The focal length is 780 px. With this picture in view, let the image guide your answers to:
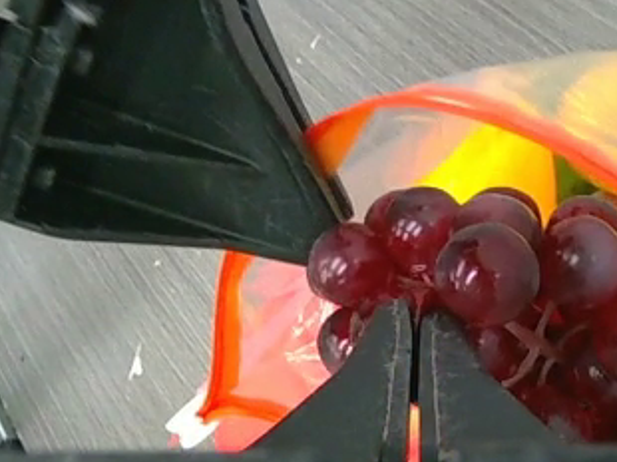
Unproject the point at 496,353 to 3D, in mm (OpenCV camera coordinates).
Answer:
(36, 23, 146)

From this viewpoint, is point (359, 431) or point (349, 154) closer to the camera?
point (359, 431)

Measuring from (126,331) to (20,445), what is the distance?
0.109 metres

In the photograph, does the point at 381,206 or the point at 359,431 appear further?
the point at 381,206

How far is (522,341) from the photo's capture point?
150mm

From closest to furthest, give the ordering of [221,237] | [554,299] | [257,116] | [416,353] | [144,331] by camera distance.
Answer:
1. [416,353]
2. [554,299]
3. [257,116]
4. [221,237]
5. [144,331]

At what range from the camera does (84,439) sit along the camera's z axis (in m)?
0.532

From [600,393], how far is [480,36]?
1.177ft

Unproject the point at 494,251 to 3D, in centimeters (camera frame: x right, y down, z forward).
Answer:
(3.3, 0.4, 13.4)

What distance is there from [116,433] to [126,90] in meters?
0.396

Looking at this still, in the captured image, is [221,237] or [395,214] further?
[221,237]

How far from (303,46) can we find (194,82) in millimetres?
392

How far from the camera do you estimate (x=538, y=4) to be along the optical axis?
455mm

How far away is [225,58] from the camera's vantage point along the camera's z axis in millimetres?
159

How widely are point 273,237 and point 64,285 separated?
0.429 m

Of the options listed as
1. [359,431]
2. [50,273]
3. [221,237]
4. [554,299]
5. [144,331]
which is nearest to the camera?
[359,431]

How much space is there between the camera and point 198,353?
50.5 centimetres

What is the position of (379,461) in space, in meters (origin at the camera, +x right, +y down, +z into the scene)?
(0.007, 0.023, 0.078)

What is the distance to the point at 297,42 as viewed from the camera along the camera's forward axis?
54.8 centimetres

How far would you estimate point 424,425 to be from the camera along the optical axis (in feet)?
0.294

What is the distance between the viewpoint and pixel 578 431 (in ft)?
0.479

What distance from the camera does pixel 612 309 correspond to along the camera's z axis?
0.488ft

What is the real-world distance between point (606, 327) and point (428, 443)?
7.7 centimetres
